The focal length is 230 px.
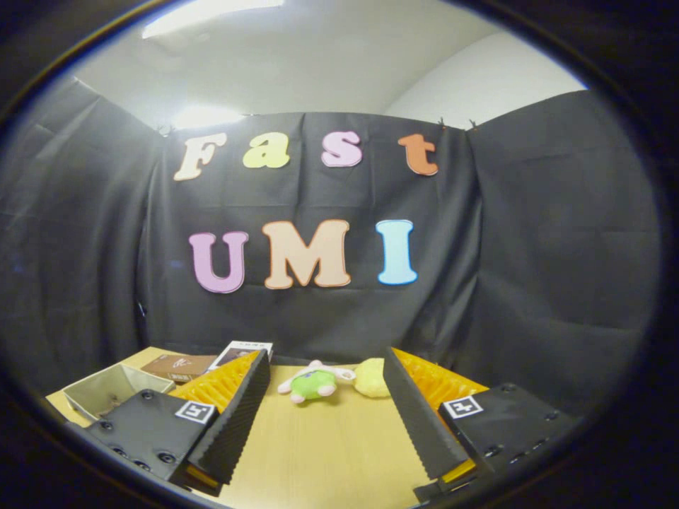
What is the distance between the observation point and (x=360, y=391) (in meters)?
0.563

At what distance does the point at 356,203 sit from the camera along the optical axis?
1.001 meters

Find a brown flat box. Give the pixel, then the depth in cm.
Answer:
[178, 366], 54.2 cm

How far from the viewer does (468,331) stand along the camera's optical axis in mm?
954

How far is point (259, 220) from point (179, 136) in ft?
3.051

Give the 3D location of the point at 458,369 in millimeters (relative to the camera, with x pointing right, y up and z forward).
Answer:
(622, -664, 937)

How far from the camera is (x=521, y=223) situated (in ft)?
2.353

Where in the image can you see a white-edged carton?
(242, 352)

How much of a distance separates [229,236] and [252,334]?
1.742ft

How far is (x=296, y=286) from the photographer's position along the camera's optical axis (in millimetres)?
976

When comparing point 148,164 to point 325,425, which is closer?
point 325,425

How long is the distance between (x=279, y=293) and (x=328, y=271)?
0.243m

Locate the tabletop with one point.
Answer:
(323, 452)

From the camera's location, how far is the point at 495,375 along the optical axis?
0.692 m

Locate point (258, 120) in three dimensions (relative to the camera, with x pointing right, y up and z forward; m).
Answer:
(-0.436, 0.863, 1.030)

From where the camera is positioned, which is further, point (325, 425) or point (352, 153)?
point (352, 153)

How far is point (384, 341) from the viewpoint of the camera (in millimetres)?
938

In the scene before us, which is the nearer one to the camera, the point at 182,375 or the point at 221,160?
the point at 182,375

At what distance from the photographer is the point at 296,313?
3.170 ft

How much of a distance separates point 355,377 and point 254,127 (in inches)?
54.41

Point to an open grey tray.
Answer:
(108, 395)

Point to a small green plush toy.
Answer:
(310, 384)
